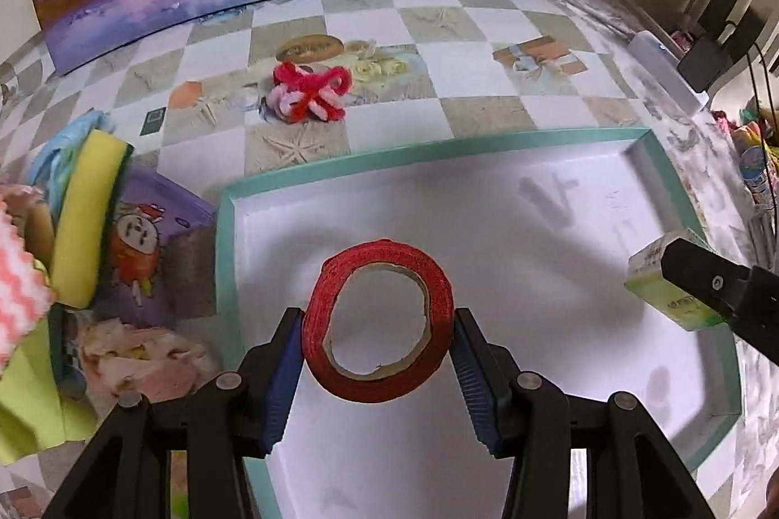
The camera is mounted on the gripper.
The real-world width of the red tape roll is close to 50mm.
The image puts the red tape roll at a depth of 108mm.
